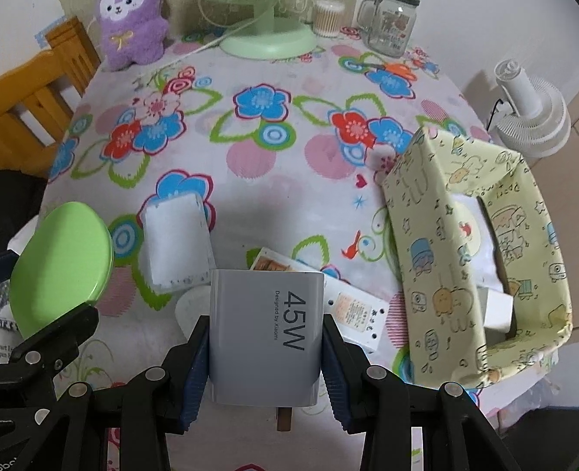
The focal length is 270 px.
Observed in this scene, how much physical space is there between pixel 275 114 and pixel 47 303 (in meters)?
0.309

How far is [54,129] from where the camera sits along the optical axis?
1.508ft

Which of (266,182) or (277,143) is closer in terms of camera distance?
(266,182)

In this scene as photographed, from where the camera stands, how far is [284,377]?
0.089m

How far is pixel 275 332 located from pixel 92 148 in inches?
14.33

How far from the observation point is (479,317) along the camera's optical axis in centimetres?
12.9

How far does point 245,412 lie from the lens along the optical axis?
0.187 m

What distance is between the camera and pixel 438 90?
1.250 feet

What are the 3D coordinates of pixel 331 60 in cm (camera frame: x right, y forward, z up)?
(7.8, 37.9, 29.7)

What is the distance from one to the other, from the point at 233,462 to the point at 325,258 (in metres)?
0.207

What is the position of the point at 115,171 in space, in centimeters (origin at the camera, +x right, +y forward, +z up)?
(-20.8, 26.9, 8.2)

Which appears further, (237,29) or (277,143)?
(237,29)

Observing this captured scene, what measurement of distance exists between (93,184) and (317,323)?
31.5 centimetres

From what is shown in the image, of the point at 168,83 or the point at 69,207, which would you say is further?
the point at 168,83

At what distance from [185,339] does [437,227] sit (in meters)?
0.222

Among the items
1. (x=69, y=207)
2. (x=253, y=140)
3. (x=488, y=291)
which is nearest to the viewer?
(x=69, y=207)

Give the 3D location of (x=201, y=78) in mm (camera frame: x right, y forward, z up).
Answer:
(-127, 343, 244)

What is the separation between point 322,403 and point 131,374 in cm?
17.4

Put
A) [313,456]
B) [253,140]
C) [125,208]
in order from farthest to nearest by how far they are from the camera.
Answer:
[253,140]
[125,208]
[313,456]

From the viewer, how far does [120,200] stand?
254 mm

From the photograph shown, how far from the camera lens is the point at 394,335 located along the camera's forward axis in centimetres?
21.9

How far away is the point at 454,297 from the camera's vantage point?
14.9cm

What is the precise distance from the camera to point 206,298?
20.6 centimetres
